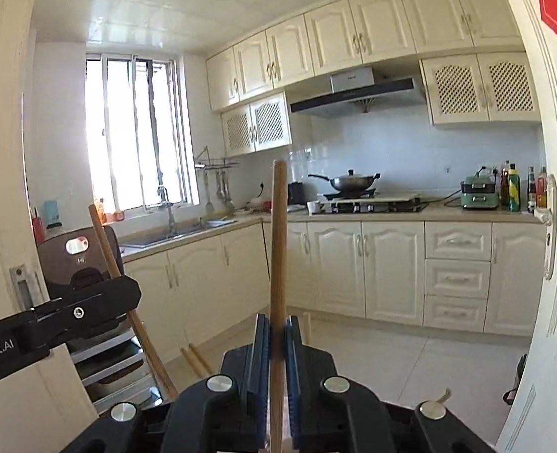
[request] Which one is more distant from the lens: the spot at <158, 326> or the spot at <50, 388>?
a) the spot at <50, 388>
b) the spot at <158, 326>
[reply] b
[request] Report the depth value at the spot at <127, 53>.
a) 24 feet
b) 13 feet
c) 7 feet
[reply] c
[request] Depth comparison between the spot at <523, 138> and the spot at <422, 123>: which is farther?
a) the spot at <422, 123>
b) the spot at <523, 138>
[reply] a
[request] Between the spot at <27, 348> and the spot at <410, 276>, which is at greater depth?
a) the spot at <410, 276>
b) the spot at <27, 348>
[reply] a
[request] Could you tell me how far apart the spot at <422, 123> and the spot at <127, 53> really are?
a) 8 feet
b) 14 feet
c) 25 feet
d) 4 feet
[reply] a
[request] How far is it from the spot at <410, 276> over to the spot at <50, 388>?
a) 3 feet
b) 6 feet
[reply] b
[request] Can you estimate how far the spot at <27, 348> is from the spot at <158, 326>?
a) 25 feet
b) 6 feet
c) 9 feet
d) 15 feet
[reply] b
